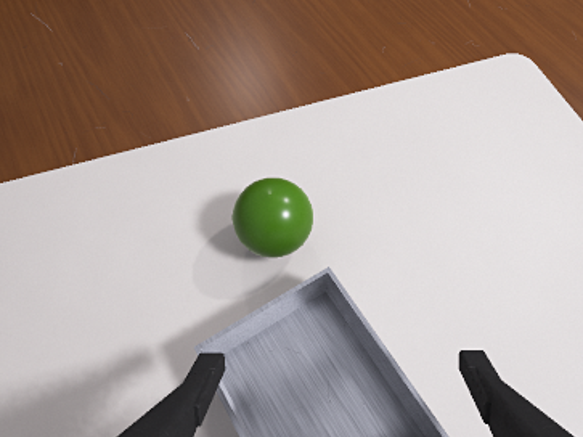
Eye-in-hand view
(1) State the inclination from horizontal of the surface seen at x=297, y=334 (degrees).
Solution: 0 degrees
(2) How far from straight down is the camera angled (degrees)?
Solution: 29 degrees
